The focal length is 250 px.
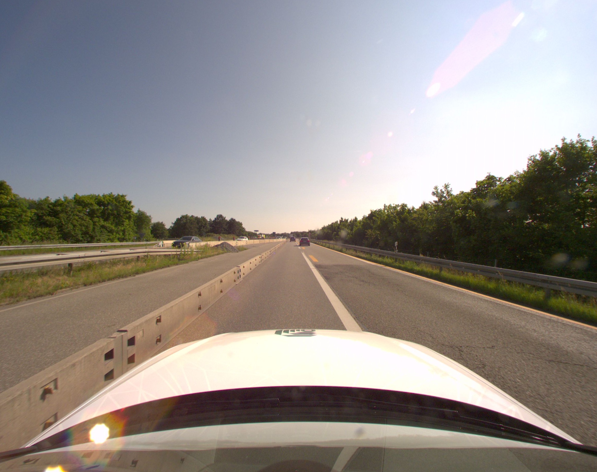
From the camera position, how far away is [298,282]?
8.25 m

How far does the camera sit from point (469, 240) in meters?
14.1

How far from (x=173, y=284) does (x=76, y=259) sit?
13.1 ft

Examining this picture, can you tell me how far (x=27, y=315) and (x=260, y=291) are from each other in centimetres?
477

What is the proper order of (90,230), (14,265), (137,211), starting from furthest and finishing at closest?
(137,211), (90,230), (14,265)

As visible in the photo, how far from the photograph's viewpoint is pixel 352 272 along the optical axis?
35.4 ft

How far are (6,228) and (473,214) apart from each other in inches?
1584

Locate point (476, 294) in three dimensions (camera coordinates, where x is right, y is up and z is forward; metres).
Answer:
(5.02, -1.62, 7.18)

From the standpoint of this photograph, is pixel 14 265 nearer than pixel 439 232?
Yes

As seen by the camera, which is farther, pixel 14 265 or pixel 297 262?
pixel 297 262

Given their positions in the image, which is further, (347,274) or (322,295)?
(347,274)

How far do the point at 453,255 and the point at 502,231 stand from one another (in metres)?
7.57

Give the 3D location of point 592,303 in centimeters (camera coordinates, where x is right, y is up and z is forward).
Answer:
(683, -155, 600)

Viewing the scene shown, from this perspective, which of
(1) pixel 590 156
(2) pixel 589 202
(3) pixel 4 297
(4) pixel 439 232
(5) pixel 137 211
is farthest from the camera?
(5) pixel 137 211

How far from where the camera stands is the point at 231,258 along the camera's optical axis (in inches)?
719

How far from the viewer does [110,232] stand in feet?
137

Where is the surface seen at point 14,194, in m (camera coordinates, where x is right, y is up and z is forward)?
(-27.86, 4.00, 23.58)

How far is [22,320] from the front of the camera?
14.7 feet

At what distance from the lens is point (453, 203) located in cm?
1658

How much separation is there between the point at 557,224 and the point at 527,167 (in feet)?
9.77

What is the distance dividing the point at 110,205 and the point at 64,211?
24.0 feet

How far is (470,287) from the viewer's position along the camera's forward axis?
8075 millimetres

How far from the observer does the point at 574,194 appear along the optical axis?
11230mm
